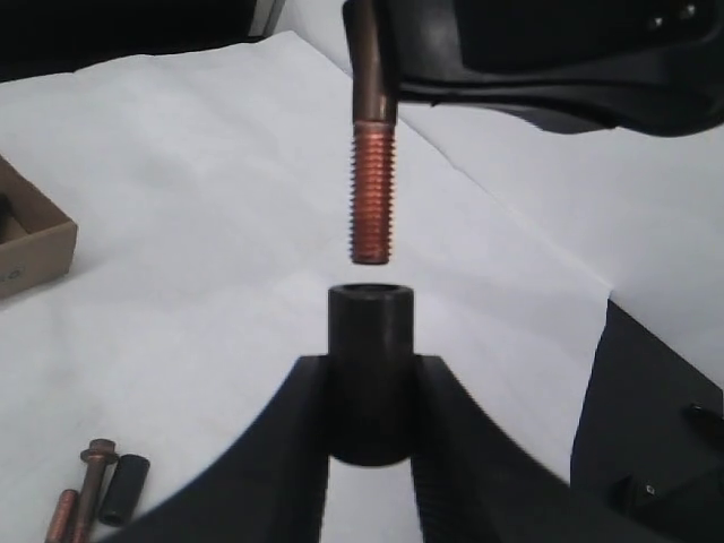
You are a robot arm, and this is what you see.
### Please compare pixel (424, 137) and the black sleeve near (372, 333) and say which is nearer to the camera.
The black sleeve near (372, 333), I think.

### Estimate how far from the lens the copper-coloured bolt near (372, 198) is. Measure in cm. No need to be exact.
That's 11 centimeters.

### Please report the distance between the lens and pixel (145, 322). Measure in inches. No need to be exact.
Maybe 15 inches.

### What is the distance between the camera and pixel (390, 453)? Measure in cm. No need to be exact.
About 11 centimeters.

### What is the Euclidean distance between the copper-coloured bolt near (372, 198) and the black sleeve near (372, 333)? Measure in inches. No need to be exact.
Somewhere around 1 inch.

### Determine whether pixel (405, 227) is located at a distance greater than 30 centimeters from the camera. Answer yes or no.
yes

